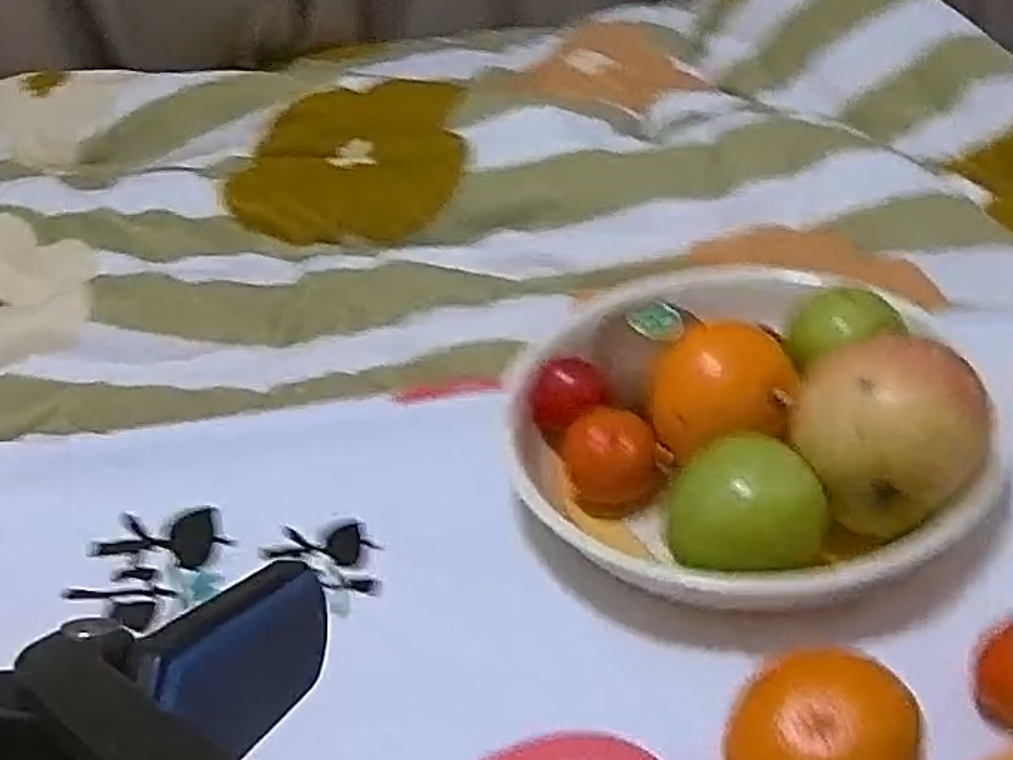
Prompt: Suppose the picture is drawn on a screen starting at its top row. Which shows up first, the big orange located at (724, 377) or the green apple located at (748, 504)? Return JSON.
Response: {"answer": "the big orange"}

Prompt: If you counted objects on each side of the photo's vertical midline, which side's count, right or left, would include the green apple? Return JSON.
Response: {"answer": "right"}

